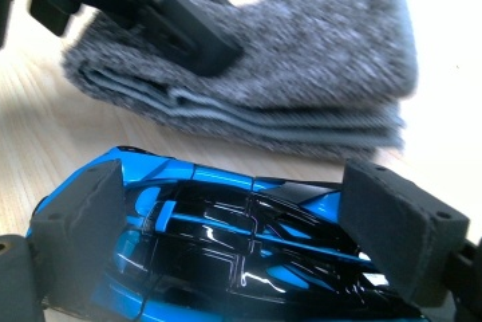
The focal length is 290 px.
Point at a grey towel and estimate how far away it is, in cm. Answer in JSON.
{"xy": [303, 99], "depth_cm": 11.6}
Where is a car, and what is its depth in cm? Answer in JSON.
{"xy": [236, 251], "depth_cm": 8.8}
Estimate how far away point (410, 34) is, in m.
0.10
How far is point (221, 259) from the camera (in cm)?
8.7
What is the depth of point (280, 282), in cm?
8.4
